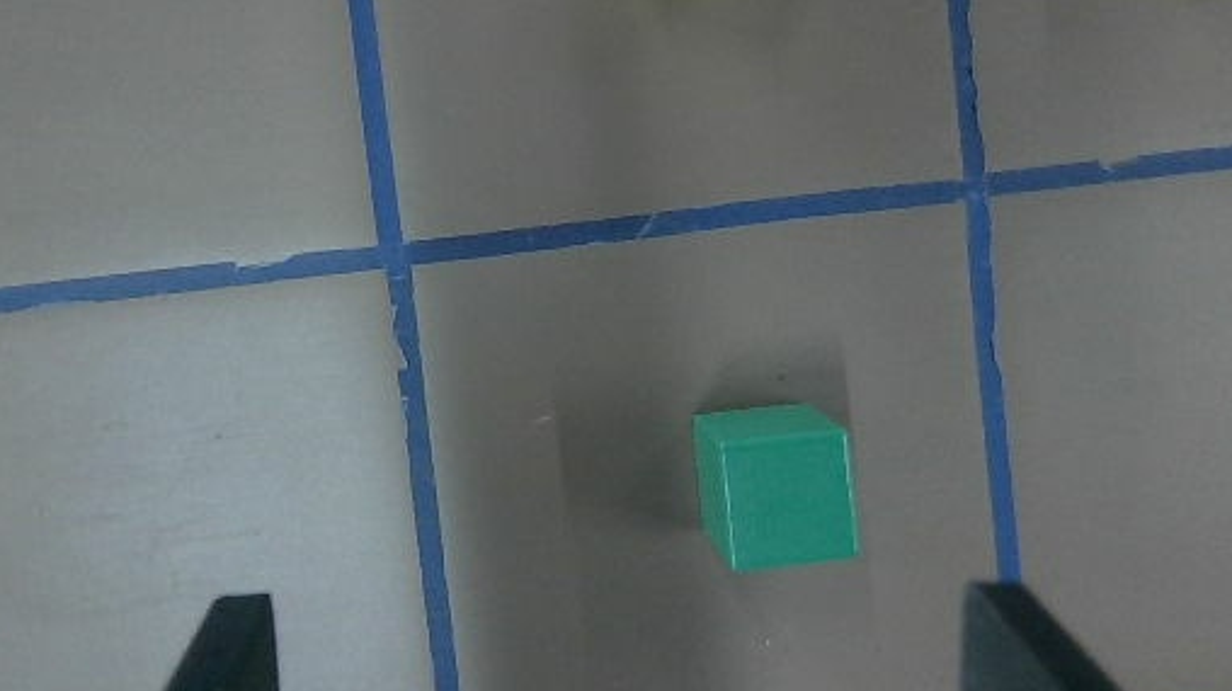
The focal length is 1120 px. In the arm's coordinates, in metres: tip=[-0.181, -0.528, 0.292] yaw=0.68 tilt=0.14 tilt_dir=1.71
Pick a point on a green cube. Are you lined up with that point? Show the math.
Green cube: at (777, 495)
Spot straight below the gripper: (508, 357)
Error right in the image ≈ 0.097 m
Error up in the image ≈ -0.047 m
Image right, in the arm's axes = (cos(yaw), sin(yaw)) = (cos(0.68), sin(0.68)) = (0.778, 0.629)
Image up, in the arm's axes = (-sin(yaw), cos(yaw)) = (-0.629, 0.778)
Move = error right · image right + error up · image up = 0.097 · (0.778, 0.629) + (-0.047) · (-0.629, 0.778) = (0.105, 0.024) m
New position = tip + move = (-0.181, -0.528) + (0.105, 0.024) = (-0.076, -0.504) m
Distance to move = √(0.105² + 0.024²) = 0.108 m
Lined up (within 0.02 m)? 0.108 ≥ 0.02, so no
